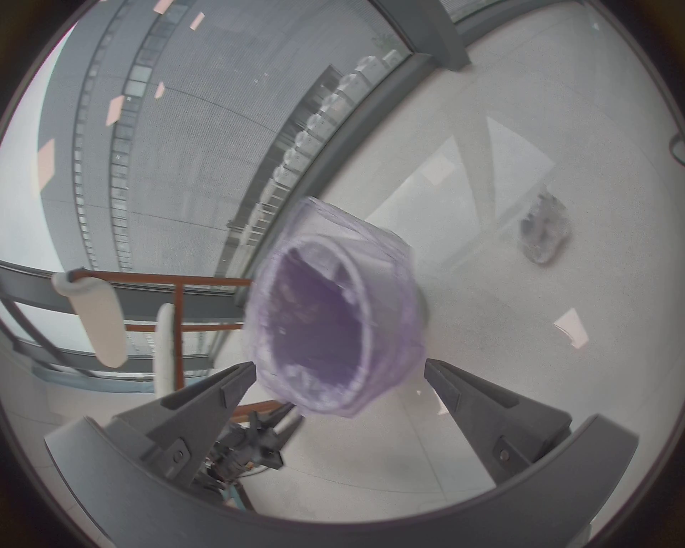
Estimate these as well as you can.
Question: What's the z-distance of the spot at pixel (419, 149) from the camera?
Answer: It's 14.4 inches away.

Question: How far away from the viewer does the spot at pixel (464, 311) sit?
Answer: Approximately 11.4 inches.

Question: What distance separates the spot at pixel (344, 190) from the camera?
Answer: About 20.7 inches.

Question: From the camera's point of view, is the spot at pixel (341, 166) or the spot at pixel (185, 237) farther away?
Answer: The spot at pixel (185, 237) is the more distant one.

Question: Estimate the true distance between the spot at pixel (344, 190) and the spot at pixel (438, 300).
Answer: I get 15.9 inches.

